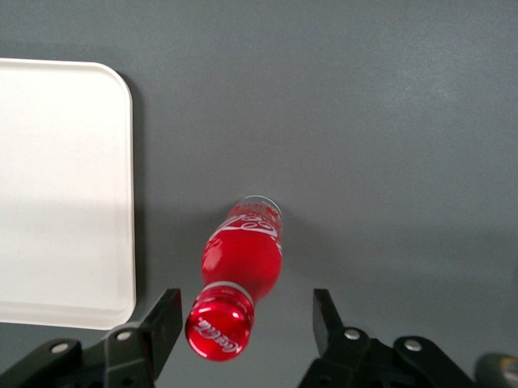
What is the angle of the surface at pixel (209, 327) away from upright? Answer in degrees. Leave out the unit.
77
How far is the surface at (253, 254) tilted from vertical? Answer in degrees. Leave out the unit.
20
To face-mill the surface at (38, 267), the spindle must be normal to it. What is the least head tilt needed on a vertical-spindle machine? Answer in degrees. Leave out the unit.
0
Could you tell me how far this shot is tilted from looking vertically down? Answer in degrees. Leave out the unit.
9
